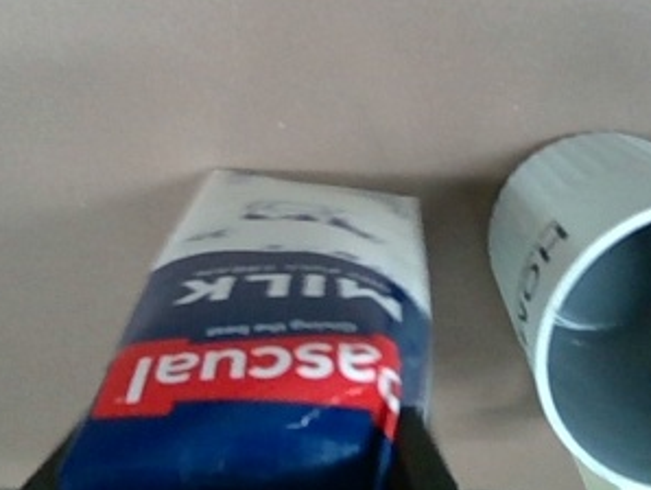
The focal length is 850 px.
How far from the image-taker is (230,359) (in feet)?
0.49

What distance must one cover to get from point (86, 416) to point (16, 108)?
0.19 metres

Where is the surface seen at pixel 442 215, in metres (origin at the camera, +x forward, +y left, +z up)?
(0.307, -0.042, 0.011)

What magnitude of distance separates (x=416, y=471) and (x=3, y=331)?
0.23 m

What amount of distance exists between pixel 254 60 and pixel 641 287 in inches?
6.31

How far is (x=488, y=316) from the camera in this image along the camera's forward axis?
0.32 meters

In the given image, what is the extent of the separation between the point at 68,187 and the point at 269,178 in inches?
2.98

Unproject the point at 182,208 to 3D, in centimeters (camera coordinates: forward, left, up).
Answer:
(30.9, 5.2, 1.4)

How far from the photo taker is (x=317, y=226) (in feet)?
0.73

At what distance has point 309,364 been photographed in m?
0.15

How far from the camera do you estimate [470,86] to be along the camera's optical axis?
29.2 cm

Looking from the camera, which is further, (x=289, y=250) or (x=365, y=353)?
(x=289, y=250)

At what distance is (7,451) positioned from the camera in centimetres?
34.3

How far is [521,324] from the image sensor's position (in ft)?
0.79

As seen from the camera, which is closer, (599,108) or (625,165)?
(625,165)

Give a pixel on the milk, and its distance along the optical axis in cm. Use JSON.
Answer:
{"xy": [258, 392], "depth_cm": 14.0}

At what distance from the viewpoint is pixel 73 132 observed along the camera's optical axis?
0.30 metres

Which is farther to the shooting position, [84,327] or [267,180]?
[84,327]
